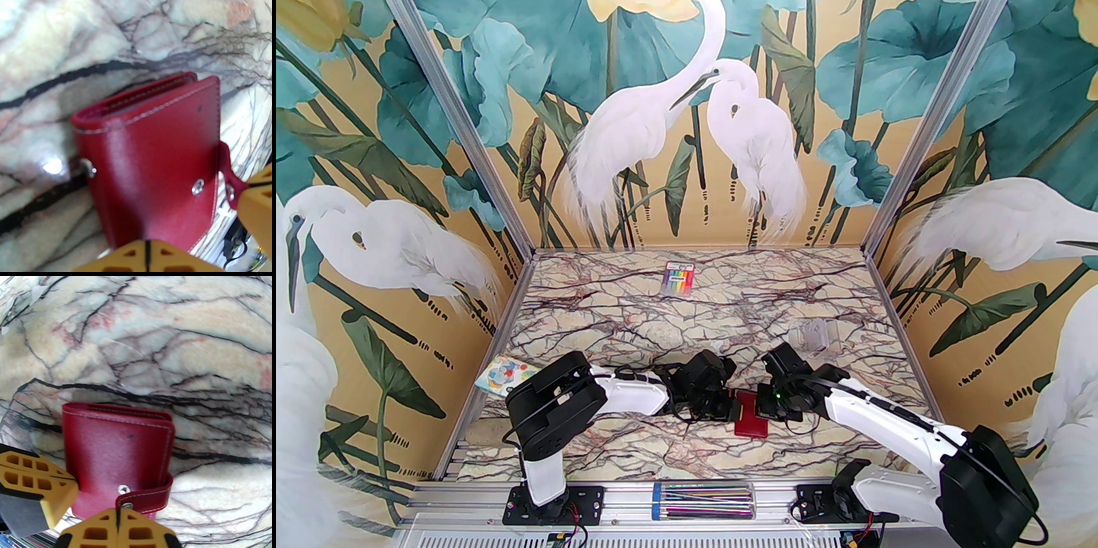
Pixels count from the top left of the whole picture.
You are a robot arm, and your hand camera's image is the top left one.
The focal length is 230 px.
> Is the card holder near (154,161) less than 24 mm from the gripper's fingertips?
No.
